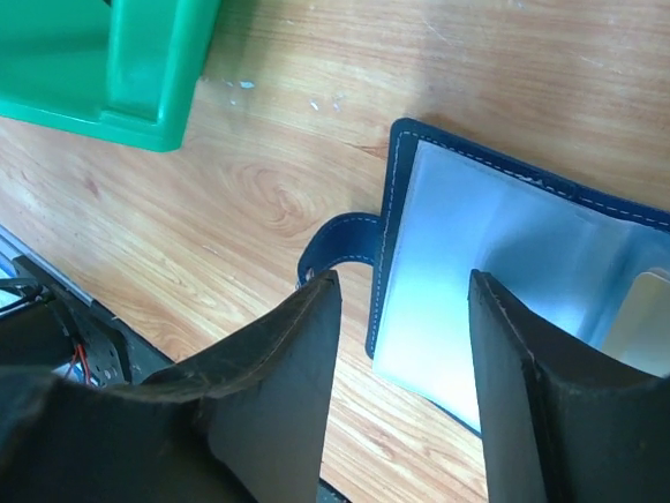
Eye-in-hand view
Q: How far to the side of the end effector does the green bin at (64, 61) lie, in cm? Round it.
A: left by 12 cm
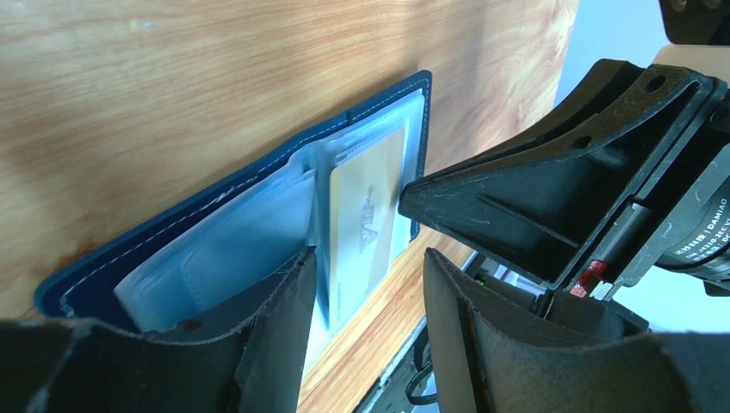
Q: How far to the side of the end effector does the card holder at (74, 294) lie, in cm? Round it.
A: left by 7 cm
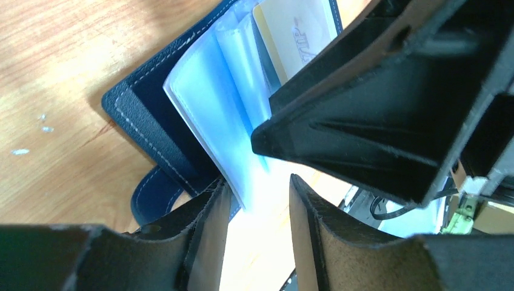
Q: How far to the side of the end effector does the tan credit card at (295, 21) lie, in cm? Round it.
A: right by 2 cm
